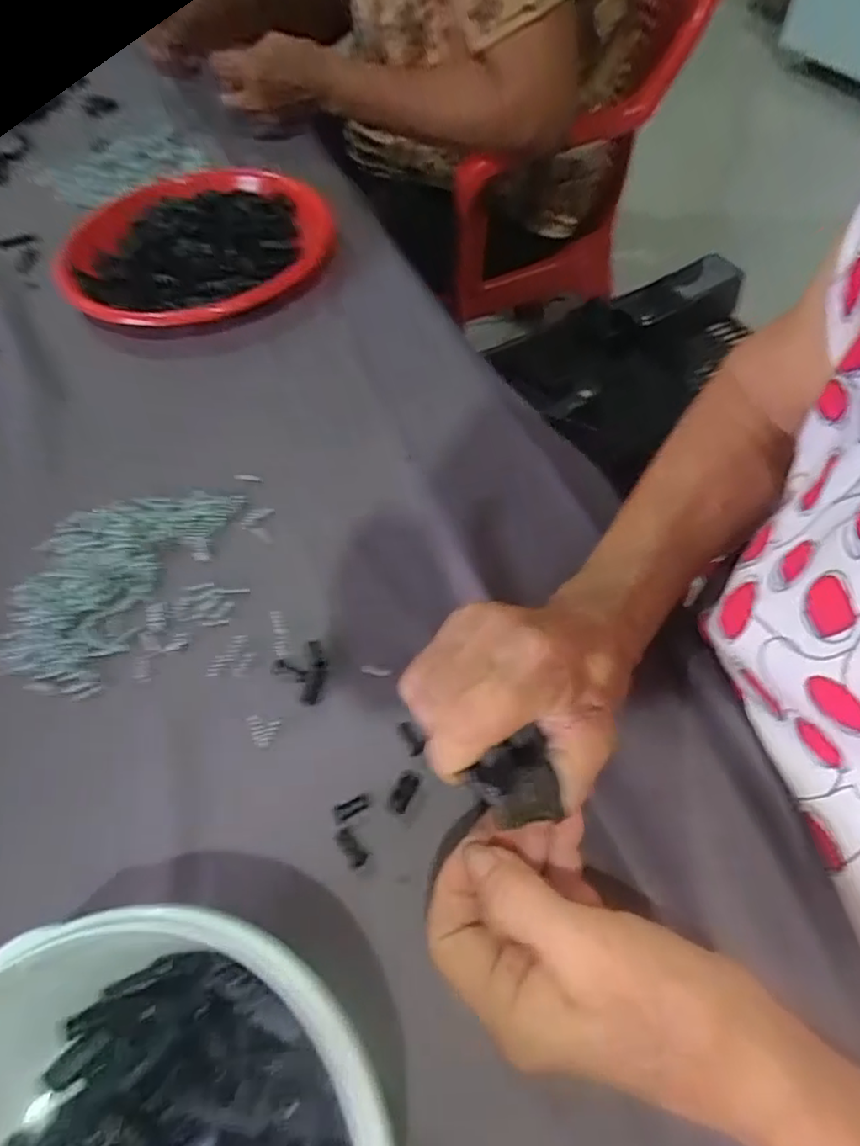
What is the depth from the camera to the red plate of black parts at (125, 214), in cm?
53.2
